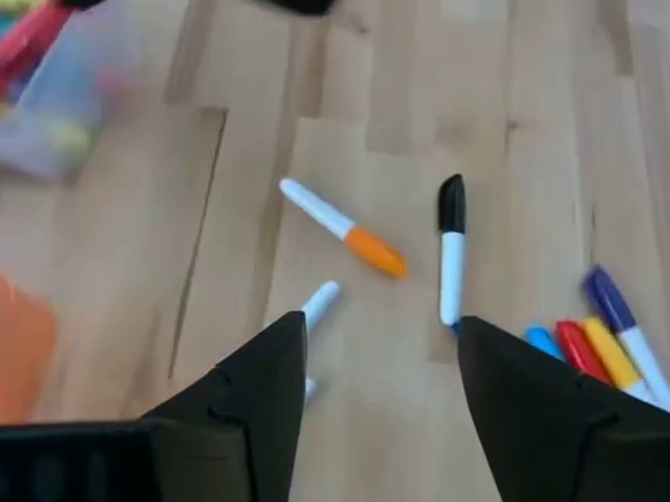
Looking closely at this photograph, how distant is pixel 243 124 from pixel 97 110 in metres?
0.084

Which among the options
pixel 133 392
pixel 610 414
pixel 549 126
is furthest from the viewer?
pixel 549 126

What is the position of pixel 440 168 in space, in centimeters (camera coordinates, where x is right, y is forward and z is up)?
(6.5, 27.6, 5.1)

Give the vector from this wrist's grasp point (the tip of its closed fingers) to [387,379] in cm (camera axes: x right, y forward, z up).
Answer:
(1.5, 12.6, -4.7)

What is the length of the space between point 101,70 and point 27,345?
0.504 ft

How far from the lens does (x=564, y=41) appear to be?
0.311 m

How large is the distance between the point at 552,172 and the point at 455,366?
0.447 feet

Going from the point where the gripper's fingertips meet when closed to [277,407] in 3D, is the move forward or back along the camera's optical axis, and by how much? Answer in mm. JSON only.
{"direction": "back", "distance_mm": 33}

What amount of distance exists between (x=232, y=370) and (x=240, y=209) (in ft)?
0.649

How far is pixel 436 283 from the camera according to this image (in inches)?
9.91

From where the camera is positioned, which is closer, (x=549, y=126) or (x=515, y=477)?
(x=515, y=477)

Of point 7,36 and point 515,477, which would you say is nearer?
point 515,477

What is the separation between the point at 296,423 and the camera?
0.306 feet

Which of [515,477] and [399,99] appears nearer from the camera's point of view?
[515,477]

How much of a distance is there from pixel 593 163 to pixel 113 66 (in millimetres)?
298

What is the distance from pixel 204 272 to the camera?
0.252 m

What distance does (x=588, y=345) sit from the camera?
0.235 metres

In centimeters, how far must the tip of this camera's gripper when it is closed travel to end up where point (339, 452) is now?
13.9

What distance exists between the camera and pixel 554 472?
66 millimetres

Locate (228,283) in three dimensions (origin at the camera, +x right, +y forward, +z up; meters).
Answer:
(-0.059, 0.250, -0.018)

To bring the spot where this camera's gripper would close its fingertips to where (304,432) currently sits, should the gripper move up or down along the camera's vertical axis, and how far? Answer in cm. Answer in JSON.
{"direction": "down", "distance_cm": 7.1}

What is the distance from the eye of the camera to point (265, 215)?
0.264 meters

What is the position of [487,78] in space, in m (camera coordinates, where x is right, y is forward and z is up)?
(0.102, 0.299, 0.115)

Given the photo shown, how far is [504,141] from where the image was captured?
0.929ft

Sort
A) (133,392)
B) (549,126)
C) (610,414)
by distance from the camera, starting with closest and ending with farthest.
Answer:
(610,414), (133,392), (549,126)

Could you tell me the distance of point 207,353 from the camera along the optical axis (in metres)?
0.238

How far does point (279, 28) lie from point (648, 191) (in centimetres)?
26.1
